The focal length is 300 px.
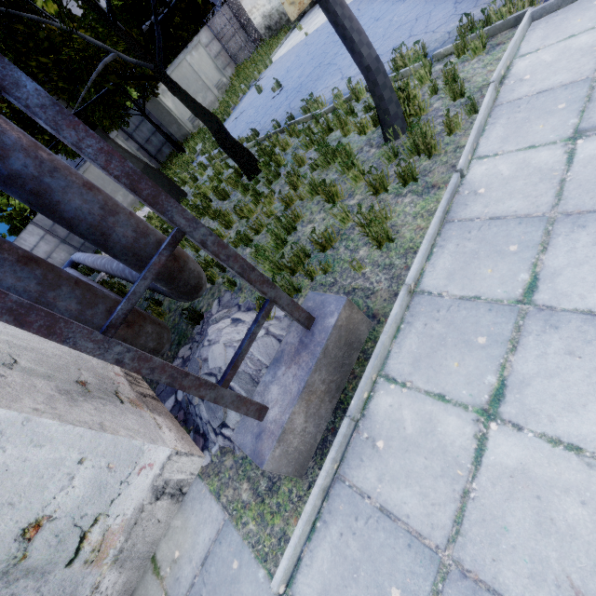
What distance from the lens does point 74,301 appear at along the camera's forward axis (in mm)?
3121

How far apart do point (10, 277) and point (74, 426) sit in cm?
153

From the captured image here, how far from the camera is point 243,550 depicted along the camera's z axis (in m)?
2.92

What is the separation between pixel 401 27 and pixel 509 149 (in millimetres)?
6729

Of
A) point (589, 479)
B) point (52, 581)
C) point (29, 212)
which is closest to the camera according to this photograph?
point (589, 479)

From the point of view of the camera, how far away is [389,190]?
14.7 ft

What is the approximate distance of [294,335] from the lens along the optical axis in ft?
10.5

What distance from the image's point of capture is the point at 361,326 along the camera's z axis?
10.6ft

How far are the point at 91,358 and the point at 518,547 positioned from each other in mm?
6528

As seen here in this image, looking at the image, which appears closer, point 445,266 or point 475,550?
point 475,550

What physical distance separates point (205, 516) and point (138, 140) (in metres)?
25.5

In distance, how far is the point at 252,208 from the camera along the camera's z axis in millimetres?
7449

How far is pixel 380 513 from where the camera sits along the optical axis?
239 cm

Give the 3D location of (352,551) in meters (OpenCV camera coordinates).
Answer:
(0.43, 2.01, 2.37)

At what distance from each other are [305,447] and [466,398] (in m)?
1.52

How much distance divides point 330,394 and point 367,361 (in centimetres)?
53

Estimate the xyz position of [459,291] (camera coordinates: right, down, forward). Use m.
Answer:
(1.61, -0.07, 2.96)

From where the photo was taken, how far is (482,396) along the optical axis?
2.38 meters

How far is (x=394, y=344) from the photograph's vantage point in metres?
3.10

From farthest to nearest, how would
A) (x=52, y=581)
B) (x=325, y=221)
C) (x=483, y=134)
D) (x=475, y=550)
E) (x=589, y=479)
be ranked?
(x=325, y=221) > (x=483, y=134) > (x=52, y=581) > (x=475, y=550) > (x=589, y=479)

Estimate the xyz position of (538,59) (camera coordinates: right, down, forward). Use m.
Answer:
(3.24, -3.21, 4.01)

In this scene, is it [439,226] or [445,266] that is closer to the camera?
[445,266]

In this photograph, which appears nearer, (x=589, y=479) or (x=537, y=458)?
(x=589, y=479)
